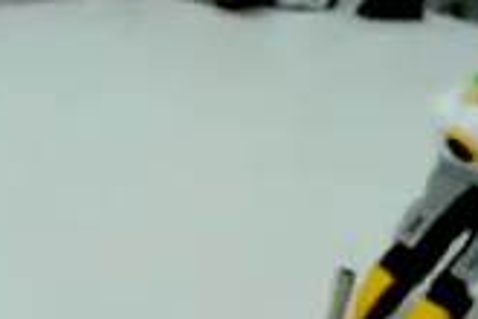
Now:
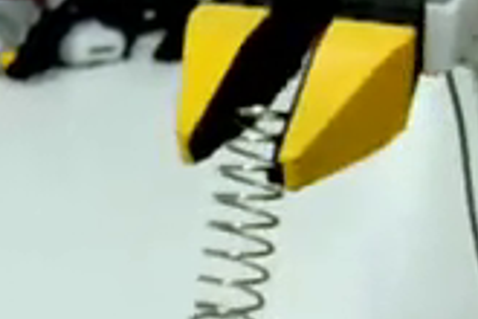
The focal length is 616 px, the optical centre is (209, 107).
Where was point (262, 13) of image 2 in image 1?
moved
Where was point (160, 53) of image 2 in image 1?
[364, 10]
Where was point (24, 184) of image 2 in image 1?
[234, 97]
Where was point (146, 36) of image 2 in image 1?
out of view
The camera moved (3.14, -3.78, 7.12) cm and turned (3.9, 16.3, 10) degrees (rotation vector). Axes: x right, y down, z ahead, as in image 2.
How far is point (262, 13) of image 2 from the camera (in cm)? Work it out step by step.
In image 1: it moved, so can't triangulate
Depth ≈ 15.7 cm
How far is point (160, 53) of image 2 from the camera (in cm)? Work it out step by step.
In image 1: (364, 10)
Lens distortion: too large to triangulate
Depth ≈ 149.0 cm
